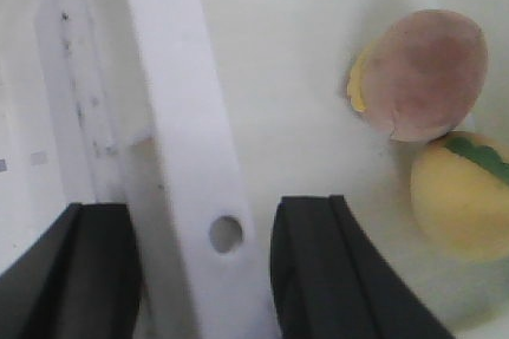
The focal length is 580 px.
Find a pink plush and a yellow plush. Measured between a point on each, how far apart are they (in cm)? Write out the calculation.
Pink plush: pixel (426, 70), depth ≈ 33.3 cm
Yellow plush: pixel (474, 200), depth ≈ 33.8 cm
Gap in the image plane ≈ 8.0 cm
Depth gap = 33.8 - 33.3 = 0.5 cm
Total distance = √(gap in the image plane² + depth gap²) = √(8.0² + 0.5²) = 8.0 cm
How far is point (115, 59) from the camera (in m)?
0.108
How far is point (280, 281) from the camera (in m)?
0.098
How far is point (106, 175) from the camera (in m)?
0.114
